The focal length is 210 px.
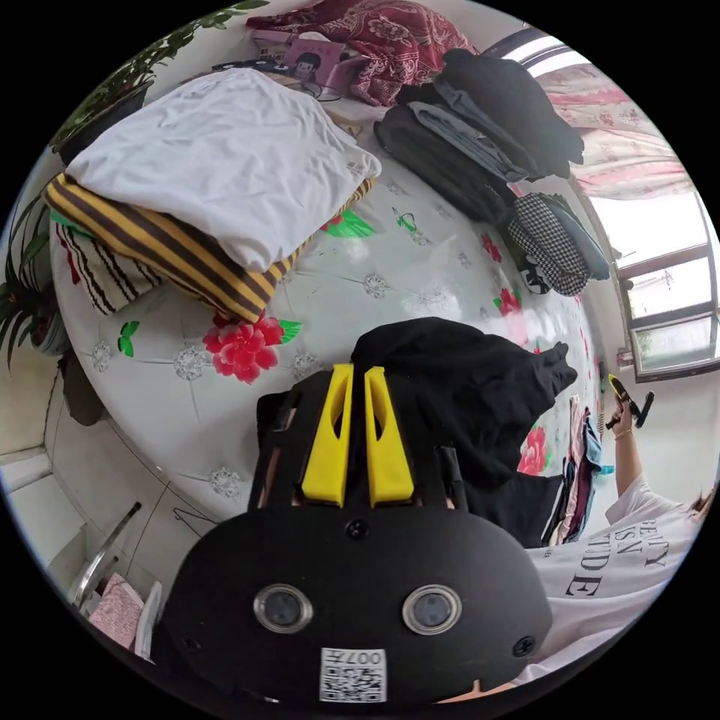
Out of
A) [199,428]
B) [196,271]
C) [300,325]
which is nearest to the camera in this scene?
[196,271]

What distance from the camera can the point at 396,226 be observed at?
296 mm

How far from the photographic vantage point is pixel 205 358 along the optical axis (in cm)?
17.2

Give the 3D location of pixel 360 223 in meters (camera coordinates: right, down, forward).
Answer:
(-0.003, -0.208, 0.267)

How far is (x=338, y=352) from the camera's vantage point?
23.5 centimetres

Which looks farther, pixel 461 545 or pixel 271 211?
pixel 271 211

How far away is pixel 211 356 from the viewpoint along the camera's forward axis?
0.176 metres

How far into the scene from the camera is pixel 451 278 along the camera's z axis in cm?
33.4

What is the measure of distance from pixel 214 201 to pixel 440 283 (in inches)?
12.66

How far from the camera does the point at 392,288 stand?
0.275m

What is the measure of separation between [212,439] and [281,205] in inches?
8.46

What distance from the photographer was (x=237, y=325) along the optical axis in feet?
0.629

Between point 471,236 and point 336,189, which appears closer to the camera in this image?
point 336,189

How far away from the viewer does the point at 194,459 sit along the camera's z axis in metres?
0.154

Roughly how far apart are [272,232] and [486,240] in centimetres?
53.2

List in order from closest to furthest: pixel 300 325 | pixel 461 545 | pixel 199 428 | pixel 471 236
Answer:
pixel 461 545 → pixel 199 428 → pixel 300 325 → pixel 471 236

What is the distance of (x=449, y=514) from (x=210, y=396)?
0.688 ft

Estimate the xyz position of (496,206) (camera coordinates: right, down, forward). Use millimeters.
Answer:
(323, -386, 361)

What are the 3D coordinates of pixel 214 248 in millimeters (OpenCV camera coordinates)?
(-100, -79, 108)

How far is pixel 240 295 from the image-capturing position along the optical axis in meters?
0.141

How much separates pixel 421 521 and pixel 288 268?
8.11 inches

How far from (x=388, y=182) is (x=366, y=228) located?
15.6 centimetres
